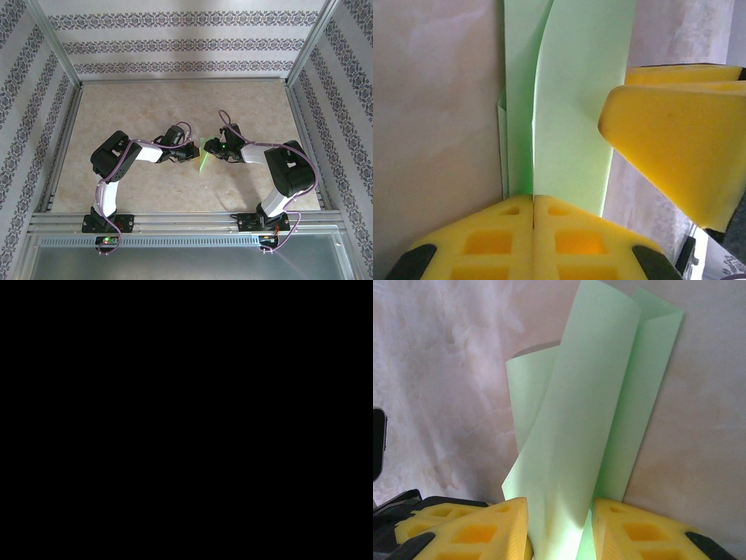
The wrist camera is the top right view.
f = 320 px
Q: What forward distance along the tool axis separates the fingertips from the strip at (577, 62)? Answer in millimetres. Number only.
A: 21
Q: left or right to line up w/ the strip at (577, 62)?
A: right
